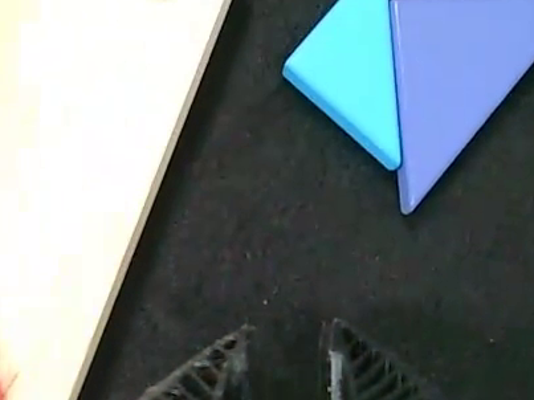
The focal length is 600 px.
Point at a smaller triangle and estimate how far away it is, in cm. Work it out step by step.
Position in the image: (349, 57)
Opposite edges: (282, 72), (392, 63)
Size in pixels = sqrt((392 - 282)^2 + (72 - 63)^2) = 110 px
Actual size: about 2.6 cm
Distance = focal length * actual size / size in pixels = 600 * 2.6 / 110 = 14.2 cm
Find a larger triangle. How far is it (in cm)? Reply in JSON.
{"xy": [475, 65], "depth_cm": 14.2}
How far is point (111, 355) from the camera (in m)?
0.14
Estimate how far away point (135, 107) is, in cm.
13.9
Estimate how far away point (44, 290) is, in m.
0.14
